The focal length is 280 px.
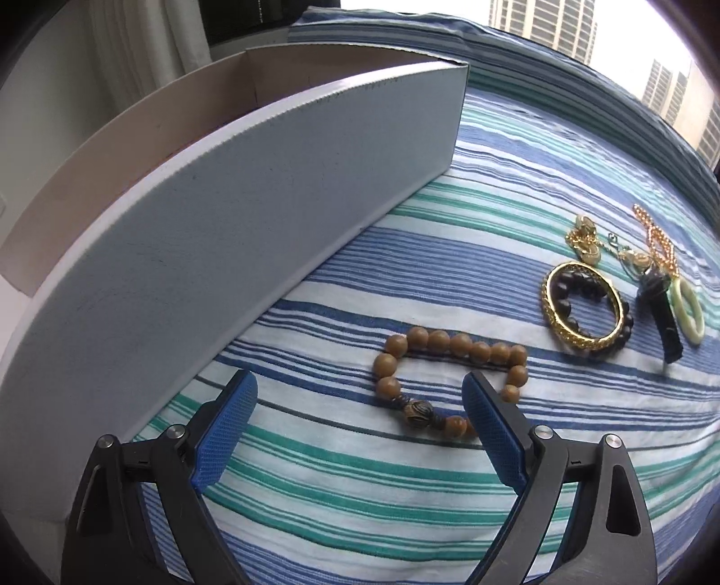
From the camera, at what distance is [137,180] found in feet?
0.84

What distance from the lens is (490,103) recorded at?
32.4 centimetres

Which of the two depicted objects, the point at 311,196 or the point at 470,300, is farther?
the point at 470,300

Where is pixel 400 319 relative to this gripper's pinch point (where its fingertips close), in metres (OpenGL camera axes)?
(0.024, 0.023, -0.018)

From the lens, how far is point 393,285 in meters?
0.16

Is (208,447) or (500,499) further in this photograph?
(500,499)

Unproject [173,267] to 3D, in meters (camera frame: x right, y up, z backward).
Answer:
(-0.070, 0.012, -0.088)

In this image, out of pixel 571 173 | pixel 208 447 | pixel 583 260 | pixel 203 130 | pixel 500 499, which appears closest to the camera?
pixel 208 447

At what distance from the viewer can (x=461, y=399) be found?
0.13m

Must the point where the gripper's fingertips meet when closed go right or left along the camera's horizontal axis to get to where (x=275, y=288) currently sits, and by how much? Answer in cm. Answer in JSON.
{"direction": "left", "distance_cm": 4.5}

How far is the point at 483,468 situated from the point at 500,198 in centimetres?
20.0

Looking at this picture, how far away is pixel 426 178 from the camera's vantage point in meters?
0.20

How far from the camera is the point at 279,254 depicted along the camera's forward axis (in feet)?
0.44

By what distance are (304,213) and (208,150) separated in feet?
0.21

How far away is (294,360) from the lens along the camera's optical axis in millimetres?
139

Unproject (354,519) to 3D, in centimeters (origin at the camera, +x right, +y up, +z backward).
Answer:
(-0.1, -10.2, -9.8)

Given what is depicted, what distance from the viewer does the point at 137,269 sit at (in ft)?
0.25

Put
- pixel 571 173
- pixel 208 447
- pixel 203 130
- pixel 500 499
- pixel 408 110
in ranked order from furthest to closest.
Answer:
pixel 203 130
pixel 571 173
pixel 408 110
pixel 500 499
pixel 208 447

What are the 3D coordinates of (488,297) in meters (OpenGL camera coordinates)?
(0.079, 0.001, -0.154)

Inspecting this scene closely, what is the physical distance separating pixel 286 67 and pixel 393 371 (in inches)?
13.07

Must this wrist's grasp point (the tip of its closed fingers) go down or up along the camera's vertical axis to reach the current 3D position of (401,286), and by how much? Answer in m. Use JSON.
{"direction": "up", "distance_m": 0.042}

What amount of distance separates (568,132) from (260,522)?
0.59 m

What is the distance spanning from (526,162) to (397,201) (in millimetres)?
179

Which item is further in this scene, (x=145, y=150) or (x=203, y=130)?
(x=203, y=130)

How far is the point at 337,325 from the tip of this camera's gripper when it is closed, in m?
0.03

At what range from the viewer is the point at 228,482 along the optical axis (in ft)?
0.35

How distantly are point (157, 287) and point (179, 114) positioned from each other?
0.32 meters
